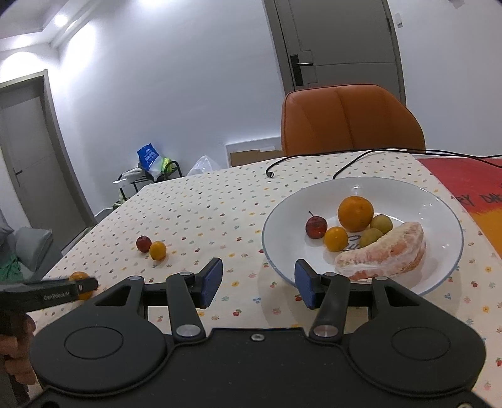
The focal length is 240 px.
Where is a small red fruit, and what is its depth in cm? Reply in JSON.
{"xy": [143, 243], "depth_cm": 31.3}
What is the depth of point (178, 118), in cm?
175.0
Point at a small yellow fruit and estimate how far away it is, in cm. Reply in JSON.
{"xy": [335, 237], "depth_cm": 22.7}
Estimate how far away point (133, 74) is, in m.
1.600
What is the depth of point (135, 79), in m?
1.623
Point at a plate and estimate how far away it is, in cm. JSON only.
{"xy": [286, 243], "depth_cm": 24.2}
